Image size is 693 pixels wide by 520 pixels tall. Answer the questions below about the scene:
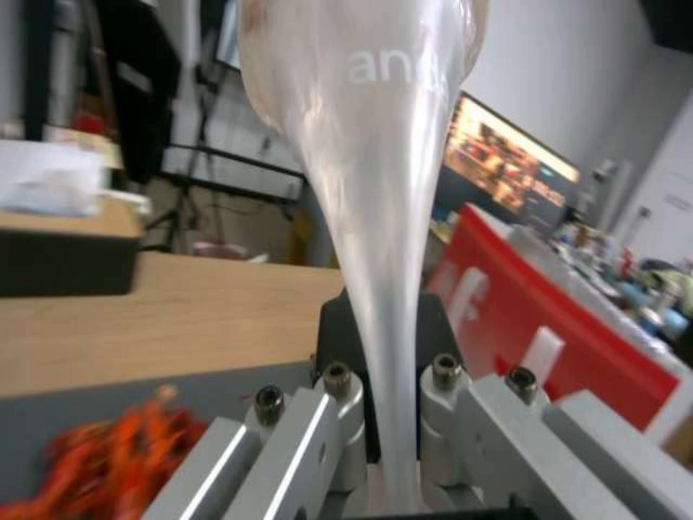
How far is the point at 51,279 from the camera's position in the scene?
1.598 ft

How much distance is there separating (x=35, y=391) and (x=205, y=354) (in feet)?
0.624

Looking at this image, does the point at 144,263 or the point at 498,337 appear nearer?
the point at 498,337

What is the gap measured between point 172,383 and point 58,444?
0.434 feet

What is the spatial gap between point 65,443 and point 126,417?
5.3 cm

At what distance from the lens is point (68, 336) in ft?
1.458

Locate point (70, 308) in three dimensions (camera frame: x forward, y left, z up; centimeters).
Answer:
(47.5, 37.3, -4.5)

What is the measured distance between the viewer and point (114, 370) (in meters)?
0.439

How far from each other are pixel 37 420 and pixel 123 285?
0.206 meters

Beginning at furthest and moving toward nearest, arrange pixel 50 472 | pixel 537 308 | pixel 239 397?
1. pixel 239 397
2. pixel 537 308
3. pixel 50 472

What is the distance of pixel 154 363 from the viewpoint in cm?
47.2

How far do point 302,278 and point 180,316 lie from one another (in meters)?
0.292

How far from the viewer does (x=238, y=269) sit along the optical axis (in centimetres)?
70.1

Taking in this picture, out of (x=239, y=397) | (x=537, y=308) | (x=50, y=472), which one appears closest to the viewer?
(x=50, y=472)

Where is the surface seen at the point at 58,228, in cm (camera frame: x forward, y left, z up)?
(47.1, 38.7, 3.6)

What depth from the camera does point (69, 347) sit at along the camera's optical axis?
434 mm

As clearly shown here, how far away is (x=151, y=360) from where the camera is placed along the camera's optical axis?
1.545ft

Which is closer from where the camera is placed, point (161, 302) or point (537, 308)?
point (537, 308)

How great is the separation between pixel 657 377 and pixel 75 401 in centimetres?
59.6

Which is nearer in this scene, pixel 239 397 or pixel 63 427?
pixel 63 427

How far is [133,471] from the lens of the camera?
33.2cm

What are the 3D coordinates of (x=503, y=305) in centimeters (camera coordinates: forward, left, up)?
(42.7, -19.2, -3.8)

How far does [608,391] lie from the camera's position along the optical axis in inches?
13.88
